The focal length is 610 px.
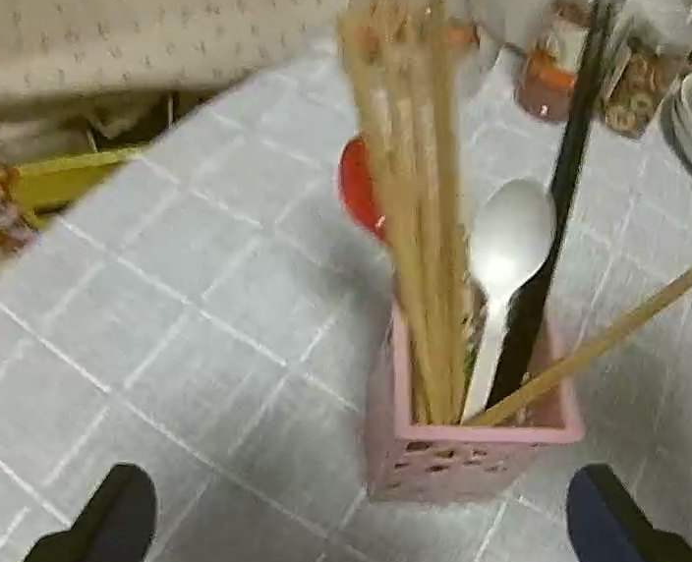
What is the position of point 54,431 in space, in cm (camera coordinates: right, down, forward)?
(-15.9, 8.0, 29.5)

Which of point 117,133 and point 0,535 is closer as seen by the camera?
point 0,535

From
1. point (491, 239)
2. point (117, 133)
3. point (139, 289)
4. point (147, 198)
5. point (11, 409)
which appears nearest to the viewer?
point (491, 239)

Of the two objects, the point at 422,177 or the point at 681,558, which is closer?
the point at 681,558

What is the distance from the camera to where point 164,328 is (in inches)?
13.43

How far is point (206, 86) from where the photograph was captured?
644 mm

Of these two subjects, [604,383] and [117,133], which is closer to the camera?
[604,383]

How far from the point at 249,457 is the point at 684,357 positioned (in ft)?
1.00

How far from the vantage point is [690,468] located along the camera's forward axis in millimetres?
329

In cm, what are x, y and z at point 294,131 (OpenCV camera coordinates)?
(-4.0, -11.5, 45.2)

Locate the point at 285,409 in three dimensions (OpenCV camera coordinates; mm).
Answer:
(-33, 69, 323)

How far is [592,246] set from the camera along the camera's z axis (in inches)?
16.78

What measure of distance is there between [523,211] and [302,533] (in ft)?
0.61

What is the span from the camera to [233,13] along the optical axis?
0.63 m

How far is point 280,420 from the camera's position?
31.9 cm

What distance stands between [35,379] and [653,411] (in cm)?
38.0

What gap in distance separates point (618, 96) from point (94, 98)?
532 mm

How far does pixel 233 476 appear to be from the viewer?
29.7 centimetres

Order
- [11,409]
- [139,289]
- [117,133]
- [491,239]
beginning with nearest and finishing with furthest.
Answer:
[491,239], [11,409], [139,289], [117,133]

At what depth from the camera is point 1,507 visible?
10.44 inches

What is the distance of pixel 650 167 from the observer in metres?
0.50

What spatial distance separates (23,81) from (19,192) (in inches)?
4.69

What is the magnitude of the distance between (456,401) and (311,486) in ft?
0.29
